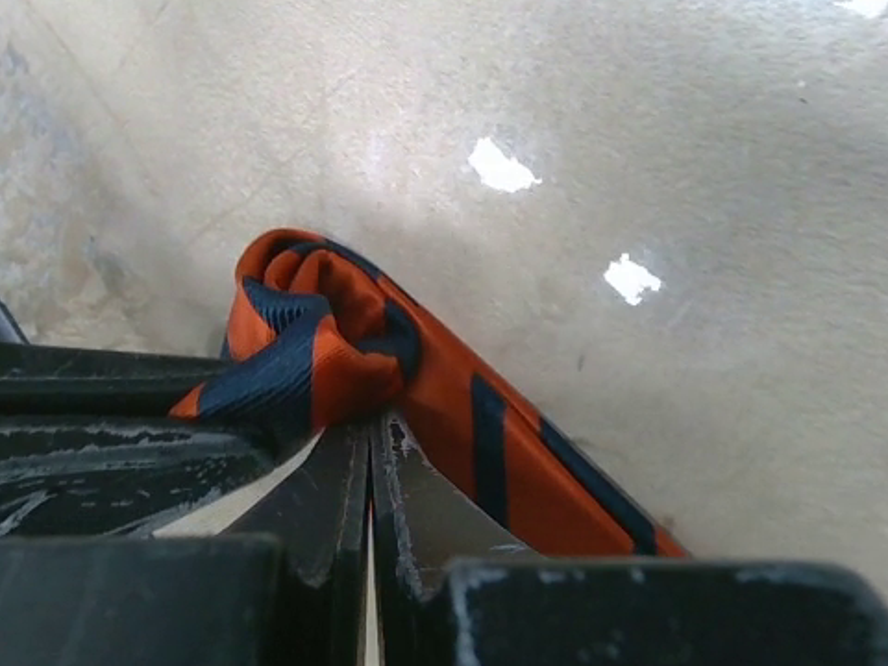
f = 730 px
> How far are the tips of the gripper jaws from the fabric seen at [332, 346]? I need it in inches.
1.3 in.
